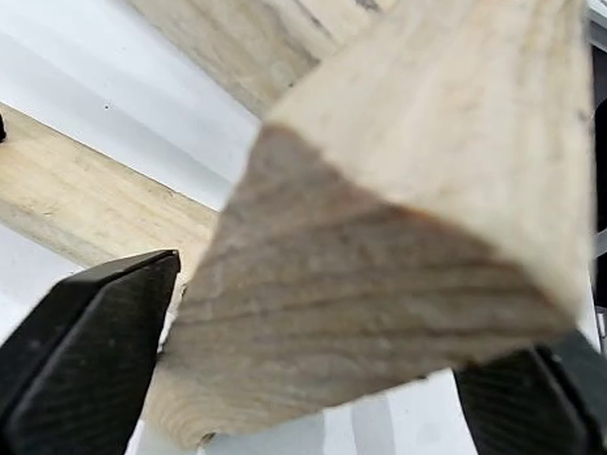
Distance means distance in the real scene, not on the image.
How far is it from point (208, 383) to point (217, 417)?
18mm

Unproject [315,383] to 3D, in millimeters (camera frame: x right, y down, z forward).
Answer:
(2, 28, 69)

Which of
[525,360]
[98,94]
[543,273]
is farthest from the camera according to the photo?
[98,94]

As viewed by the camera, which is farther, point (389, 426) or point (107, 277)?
point (389, 426)

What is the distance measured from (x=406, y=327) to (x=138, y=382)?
5.6 cm

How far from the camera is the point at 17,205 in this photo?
151 mm

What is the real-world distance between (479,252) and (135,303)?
0.064 meters

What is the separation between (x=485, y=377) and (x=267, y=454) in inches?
3.87

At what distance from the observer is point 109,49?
9.82 inches

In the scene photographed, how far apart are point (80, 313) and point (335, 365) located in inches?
1.59

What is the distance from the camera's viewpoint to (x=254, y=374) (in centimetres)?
7.2

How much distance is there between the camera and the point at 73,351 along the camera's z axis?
5.9 cm

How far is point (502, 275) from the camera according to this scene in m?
0.039

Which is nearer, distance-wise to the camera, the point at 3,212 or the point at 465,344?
the point at 465,344

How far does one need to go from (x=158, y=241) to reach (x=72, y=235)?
30 mm

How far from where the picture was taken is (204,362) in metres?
0.077

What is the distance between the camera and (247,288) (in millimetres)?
60

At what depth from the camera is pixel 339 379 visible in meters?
0.064

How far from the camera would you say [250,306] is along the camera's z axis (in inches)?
2.40

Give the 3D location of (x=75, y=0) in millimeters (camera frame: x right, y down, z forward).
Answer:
(-146, -145, 266)

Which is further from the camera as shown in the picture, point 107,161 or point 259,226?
point 107,161

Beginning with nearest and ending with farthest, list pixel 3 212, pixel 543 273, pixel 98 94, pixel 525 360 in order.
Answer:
pixel 543 273, pixel 525 360, pixel 3 212, pixel 98 94

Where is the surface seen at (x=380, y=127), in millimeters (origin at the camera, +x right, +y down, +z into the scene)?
(9, -11, 44)
